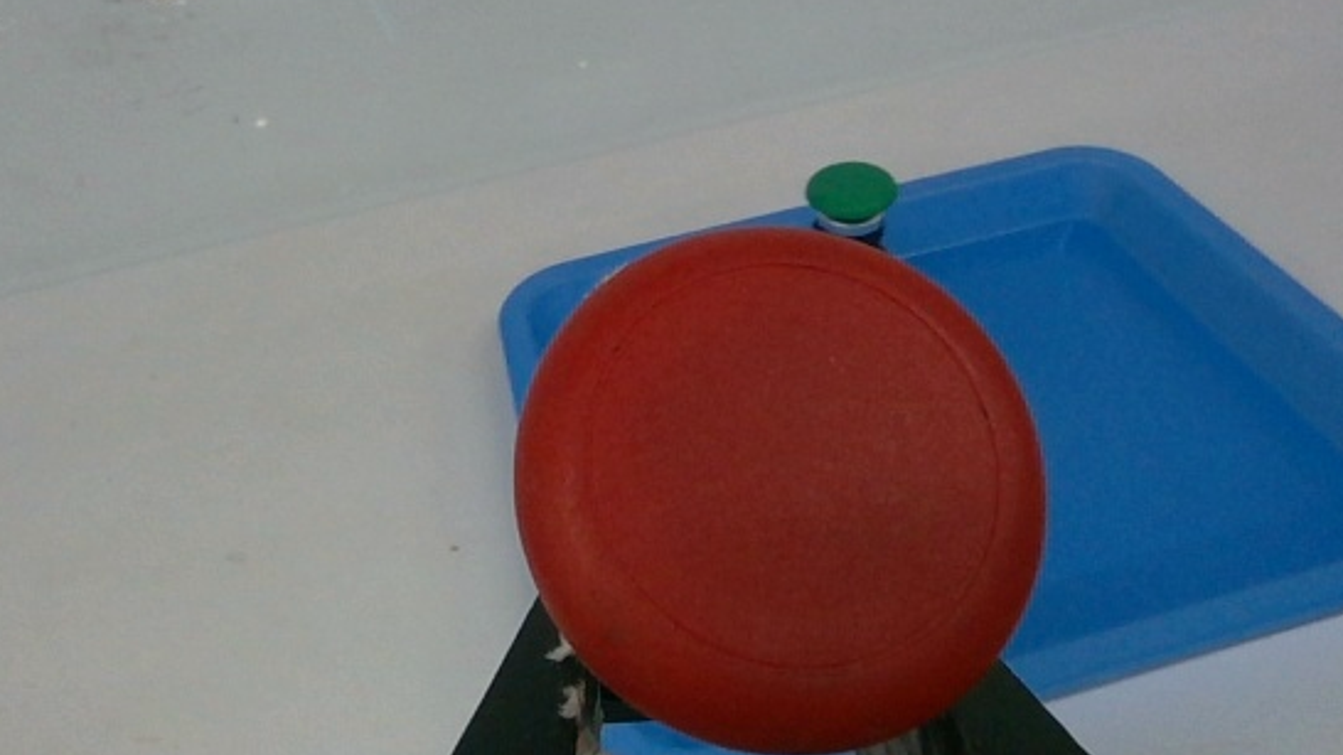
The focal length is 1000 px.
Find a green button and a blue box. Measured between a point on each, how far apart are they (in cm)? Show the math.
Green button: pixel (852, 190), depth ≈ 41.2 cm
Blue box: pixel (1154, 301), depth ≈ 45.1 cm
Gap across the image ≈ 15.2 cm
Depth gap = 45.1 - 41.2 = 3.9 cm
Distance = sqrt(gap across the image^2 + depth gap^2) = sqrt(15.2^2 + 3.9^2) = 15.7 cm
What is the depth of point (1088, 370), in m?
0.422
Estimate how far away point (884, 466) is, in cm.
6.6
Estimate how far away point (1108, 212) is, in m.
0.491
